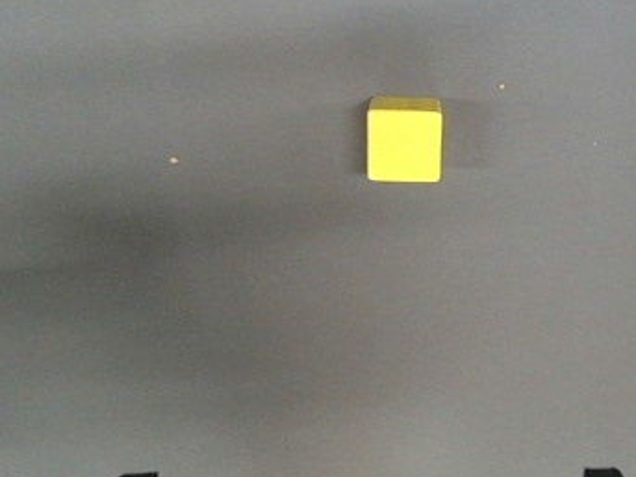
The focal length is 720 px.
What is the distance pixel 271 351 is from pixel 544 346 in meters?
0.23

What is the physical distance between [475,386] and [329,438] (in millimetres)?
139

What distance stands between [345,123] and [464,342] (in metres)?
0.21

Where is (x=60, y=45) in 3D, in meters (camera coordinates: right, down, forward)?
(-0.183, -0.139, 0.541)

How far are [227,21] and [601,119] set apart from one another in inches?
11.01

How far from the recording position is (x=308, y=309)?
596 mm

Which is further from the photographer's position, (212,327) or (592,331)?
(212,327)

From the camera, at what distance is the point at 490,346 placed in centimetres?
58.7

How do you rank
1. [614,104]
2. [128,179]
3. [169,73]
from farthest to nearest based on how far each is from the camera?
[128,179] > [169,73] > [614,104]

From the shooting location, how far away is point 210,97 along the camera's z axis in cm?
54.0

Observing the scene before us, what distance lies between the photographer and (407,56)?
20.01 inches

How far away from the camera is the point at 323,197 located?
0.56 metres

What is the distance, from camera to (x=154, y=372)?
0.64 metres

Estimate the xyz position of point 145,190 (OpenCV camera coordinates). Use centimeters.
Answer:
(-13.1, -3.7, 57.5)

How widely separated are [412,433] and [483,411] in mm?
66

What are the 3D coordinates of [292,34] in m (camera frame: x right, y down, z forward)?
(-0.018, -0.145, 0.514)

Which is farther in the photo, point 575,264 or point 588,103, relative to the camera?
point 575,264

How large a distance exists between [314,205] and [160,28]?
0.17m

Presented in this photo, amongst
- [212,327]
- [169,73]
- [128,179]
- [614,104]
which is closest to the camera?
[614,104]

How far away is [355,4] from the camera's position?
50.0 cm

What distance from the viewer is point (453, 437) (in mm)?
625

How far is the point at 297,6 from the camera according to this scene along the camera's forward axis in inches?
19.92

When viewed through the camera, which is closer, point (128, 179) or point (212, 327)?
point (128, 179)
